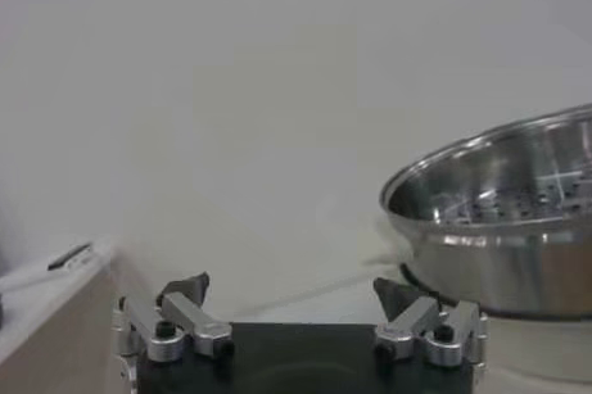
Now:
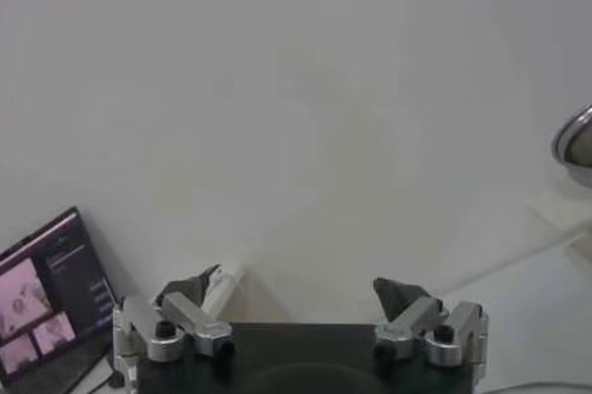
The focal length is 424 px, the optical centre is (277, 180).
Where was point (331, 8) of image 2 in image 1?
[240, 16]
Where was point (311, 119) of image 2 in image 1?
[204, 118]
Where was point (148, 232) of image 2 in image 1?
[22, 200]
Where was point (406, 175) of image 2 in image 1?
[283, 186]
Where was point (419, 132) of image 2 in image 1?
[300, 149]
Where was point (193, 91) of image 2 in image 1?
[91, 66]
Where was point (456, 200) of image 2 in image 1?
[323, 217]
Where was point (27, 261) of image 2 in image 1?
out of view
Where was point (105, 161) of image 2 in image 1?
out of view
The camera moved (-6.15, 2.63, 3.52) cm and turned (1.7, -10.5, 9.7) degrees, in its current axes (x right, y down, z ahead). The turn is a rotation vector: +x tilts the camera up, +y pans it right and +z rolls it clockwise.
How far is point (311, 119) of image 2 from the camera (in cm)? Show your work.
Same point in image 1: (204, 118)
Lens distortion: small
With the camera's turn undone = (204, 118) rotated by (-1.7, 10.5, -9.7) degrees = (274, 138)
Shift in x = 274 − 311 = -37 px
Pixels from centre = 274 − 277 = -3 px
Depth = (focal length × move right − pixels from centre × move ahead) ÷ shift = (424 × (-6.15) − (-3) × 3.52) ÷ (-37) = (-2607.6 − (-10.56)) ÷ (-37) = -2597.04 ÷ (-37) = 70.2 cm
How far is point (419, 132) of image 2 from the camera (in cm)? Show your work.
Same point in image 1: (300, 149)
Lens distortion: small
With the camera's turn undone = (300, 149) rotated by (-1.7, 10.5, -9.7) degrees = (374, 151)
Shift in x = 374 − 419 = -45 px
Pixels from centre = 374 − 277 = 97 px
Depth = (focal length × move right − pixels from centre × move ahead) ÷ shift = (424 × (-6.15) − 97 × 3.52) ÷ (-45) = (-2607.6 − 341.44) ÷ (-45) = -2949.04 ÷ (-45) = 65.5 cm
